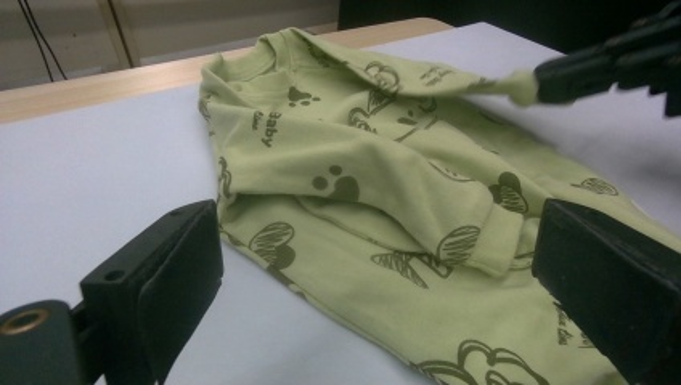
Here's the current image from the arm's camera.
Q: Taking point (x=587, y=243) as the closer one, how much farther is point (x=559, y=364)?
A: 2.7 inches
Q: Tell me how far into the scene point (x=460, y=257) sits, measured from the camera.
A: 6.7 inches
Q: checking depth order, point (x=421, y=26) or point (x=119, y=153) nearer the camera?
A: Point (x=119, y=153)
